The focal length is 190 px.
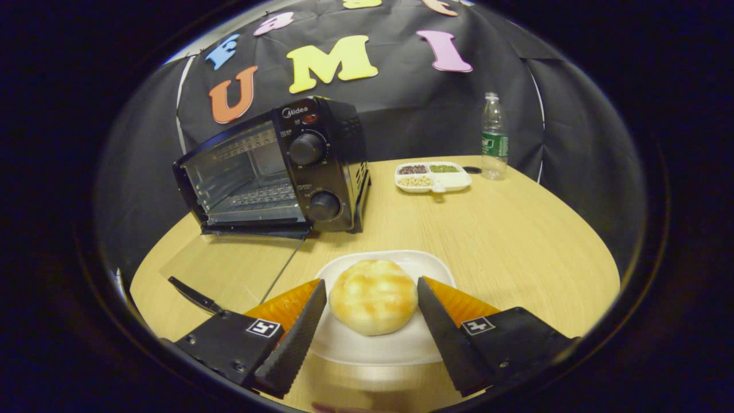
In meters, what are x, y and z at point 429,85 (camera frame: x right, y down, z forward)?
(0.223, -0.517, 0.496)

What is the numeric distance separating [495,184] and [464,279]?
0.287 meters

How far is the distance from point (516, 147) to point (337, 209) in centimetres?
82.5

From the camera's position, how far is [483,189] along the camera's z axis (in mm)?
322

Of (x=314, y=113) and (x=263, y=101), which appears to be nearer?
(x=314, y=113)

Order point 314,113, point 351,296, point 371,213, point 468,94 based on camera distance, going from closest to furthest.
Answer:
point 351,296 < point 314,113 < point 371,213 < point 468,94

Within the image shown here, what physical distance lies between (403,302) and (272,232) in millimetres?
225

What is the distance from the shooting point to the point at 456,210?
279mm

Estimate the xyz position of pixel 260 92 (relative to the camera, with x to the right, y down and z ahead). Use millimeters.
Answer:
(-465, -579, 527)

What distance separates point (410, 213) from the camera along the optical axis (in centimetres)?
29.6

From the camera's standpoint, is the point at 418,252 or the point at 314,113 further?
the point at 418,252

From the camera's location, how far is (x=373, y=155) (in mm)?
662

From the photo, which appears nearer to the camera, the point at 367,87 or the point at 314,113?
the point at 314,113

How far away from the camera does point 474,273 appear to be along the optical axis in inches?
6.60

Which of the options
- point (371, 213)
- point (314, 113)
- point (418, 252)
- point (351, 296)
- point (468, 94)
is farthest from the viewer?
point (468, 94)

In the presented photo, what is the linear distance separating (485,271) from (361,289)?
142 mm

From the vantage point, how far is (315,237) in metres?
0.280

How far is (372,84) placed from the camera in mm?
521

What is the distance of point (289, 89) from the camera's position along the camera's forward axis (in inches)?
21.06

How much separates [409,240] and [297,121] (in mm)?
213

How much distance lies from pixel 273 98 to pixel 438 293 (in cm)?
86.1

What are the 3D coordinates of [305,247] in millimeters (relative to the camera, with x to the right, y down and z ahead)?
(-96, 63, 262)

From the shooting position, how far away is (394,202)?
33.7cm
